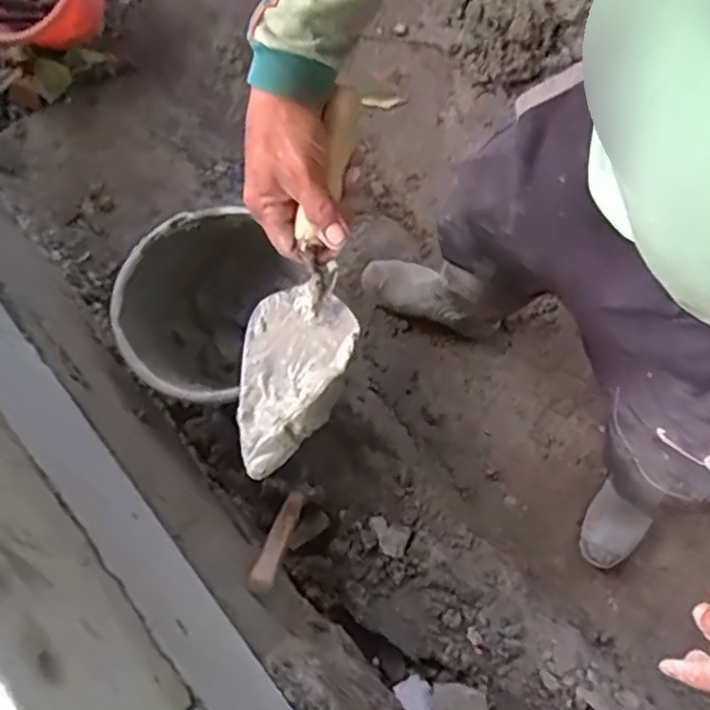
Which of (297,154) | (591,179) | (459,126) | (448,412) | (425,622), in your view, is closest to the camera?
(297,154)

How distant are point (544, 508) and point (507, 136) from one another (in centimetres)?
73.0

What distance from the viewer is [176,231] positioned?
3.373ft

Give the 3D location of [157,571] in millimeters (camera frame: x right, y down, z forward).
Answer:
(-217, 239, 756)

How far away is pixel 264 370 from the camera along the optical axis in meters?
0.55

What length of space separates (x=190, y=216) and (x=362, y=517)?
21.19 inches

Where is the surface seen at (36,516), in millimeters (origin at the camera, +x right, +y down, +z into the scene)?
(-237, 121, 519)

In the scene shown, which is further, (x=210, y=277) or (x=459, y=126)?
(x=459, y=126)

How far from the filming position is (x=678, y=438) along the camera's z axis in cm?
64.5

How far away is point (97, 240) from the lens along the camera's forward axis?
4.156 feet

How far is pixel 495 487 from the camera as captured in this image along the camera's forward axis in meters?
1.20

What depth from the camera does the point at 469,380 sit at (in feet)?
4.18

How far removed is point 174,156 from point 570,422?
885 millimetres

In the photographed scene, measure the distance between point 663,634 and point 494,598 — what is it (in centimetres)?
33.5

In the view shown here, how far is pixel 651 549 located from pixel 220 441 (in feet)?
2.59

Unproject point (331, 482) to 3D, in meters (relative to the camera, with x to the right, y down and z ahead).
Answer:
(-0.040, 0.216, 1.146)

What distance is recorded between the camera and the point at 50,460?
1.09m

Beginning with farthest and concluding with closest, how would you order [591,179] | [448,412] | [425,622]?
[448,412] > [425,622] > [591,179]

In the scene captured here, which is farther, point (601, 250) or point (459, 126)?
point (459, 126)

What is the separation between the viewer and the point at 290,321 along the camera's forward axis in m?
0.56

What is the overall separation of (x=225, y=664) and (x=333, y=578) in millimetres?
348

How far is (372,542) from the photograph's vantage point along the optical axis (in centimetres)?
109.2

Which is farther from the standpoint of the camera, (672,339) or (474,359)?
(474,359)
